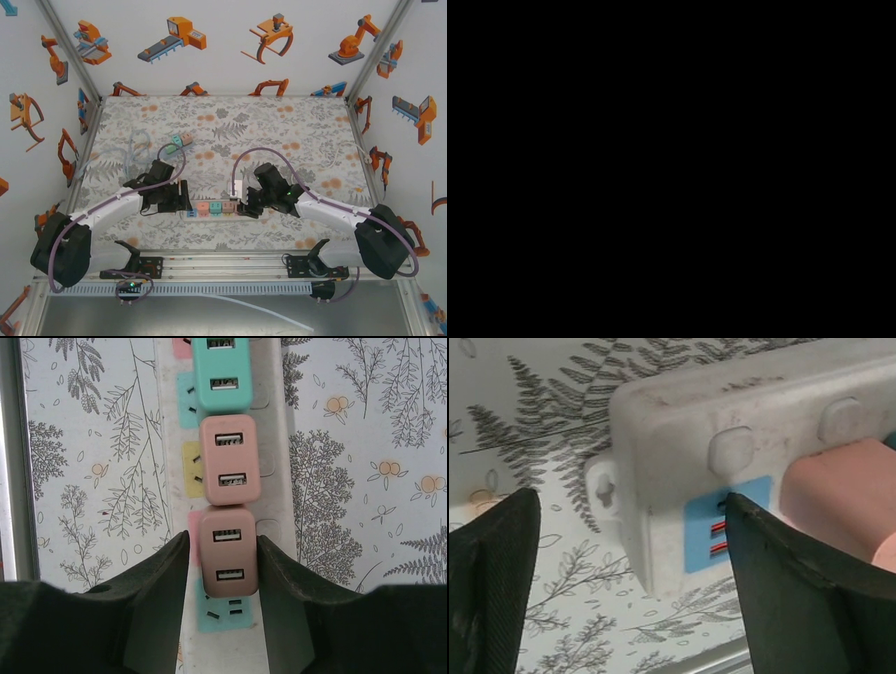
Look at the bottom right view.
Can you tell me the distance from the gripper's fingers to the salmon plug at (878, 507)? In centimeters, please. 7.4 centimetres
